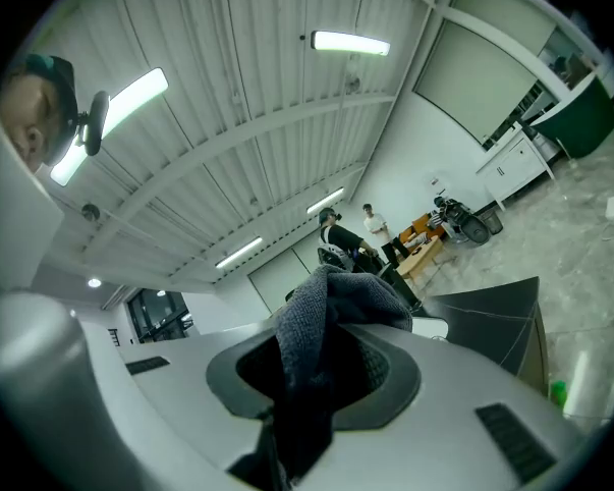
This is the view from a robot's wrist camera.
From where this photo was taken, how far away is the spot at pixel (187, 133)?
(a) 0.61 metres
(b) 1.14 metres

b

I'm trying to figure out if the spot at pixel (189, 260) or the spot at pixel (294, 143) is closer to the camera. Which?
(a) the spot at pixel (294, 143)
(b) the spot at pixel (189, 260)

a

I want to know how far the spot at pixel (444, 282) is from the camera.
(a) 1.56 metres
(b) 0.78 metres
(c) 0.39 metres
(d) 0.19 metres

a

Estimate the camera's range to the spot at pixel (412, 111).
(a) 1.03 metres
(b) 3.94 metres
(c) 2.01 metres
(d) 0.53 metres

c

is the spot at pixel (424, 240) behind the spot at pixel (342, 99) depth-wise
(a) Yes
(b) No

a

